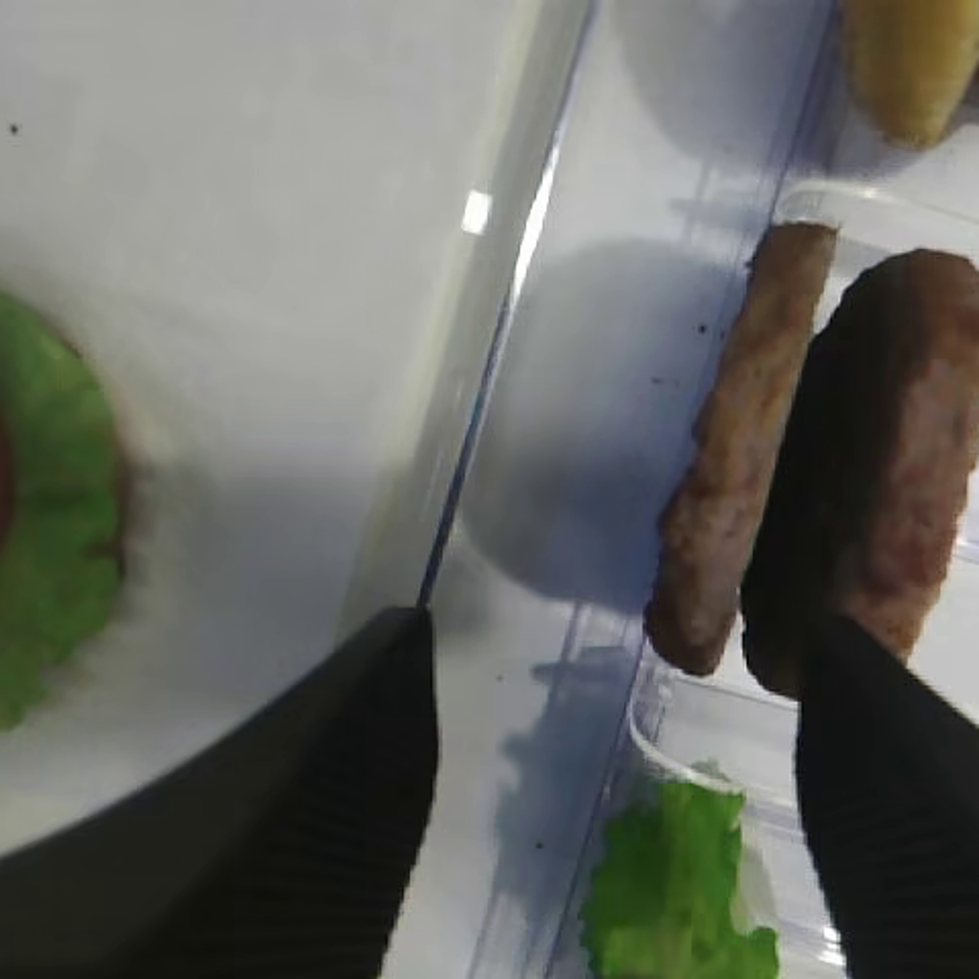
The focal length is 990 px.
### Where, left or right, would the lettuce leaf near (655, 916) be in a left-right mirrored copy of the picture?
Left.

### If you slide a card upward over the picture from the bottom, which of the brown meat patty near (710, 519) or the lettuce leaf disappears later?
The brown meat patty.

